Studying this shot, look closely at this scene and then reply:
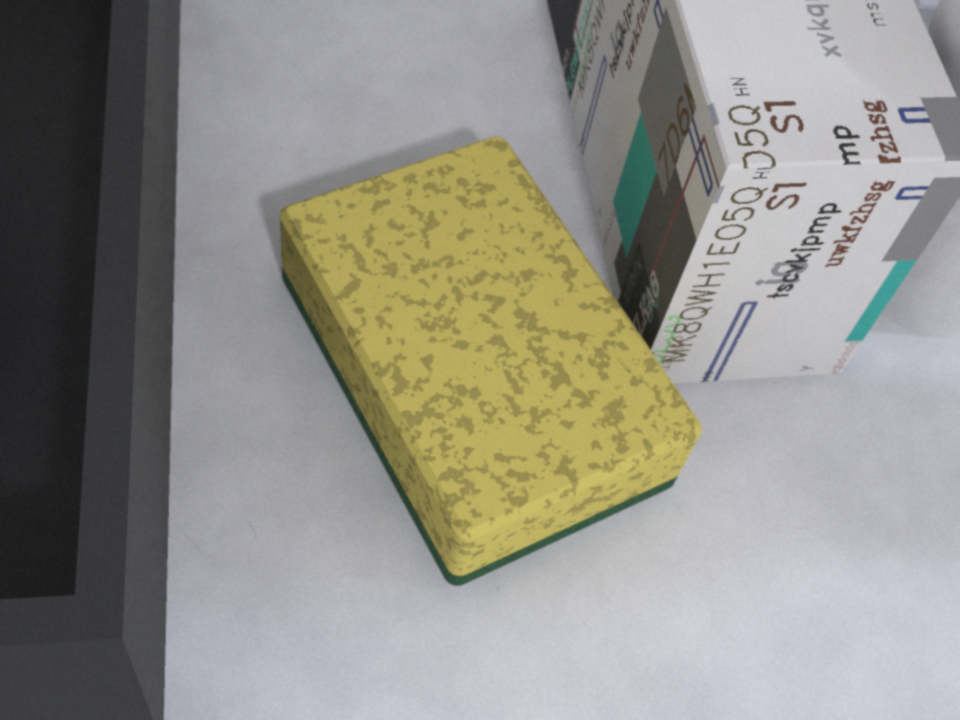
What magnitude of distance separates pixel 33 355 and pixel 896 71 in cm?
23.7

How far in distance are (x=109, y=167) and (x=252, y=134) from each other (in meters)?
0.11

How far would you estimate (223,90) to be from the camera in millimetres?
409

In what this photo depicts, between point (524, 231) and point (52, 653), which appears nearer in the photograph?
point (52, 653)

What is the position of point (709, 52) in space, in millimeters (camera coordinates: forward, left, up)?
(303, -55, 73)

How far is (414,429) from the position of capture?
314mm

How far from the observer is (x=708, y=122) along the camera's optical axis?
295 mm

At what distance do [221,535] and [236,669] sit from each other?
0.04 metres

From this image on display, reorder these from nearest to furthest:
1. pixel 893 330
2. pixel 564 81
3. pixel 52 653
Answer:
pixel 52 653, pixel 893 330, pixel 564 81

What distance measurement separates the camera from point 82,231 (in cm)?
37.0

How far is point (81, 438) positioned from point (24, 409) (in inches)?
0.71

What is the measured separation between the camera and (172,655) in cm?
31.1

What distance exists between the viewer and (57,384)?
13.51 inches

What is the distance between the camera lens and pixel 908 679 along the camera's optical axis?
0.33 m

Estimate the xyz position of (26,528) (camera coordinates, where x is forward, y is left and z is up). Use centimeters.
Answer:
(32.1, 11.5, -4.3)

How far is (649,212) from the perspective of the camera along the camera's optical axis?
0.34 metres

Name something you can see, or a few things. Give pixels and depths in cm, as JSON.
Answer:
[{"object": "sponge", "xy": [482, 356], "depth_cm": 32.8}]

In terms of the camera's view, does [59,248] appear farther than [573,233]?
No
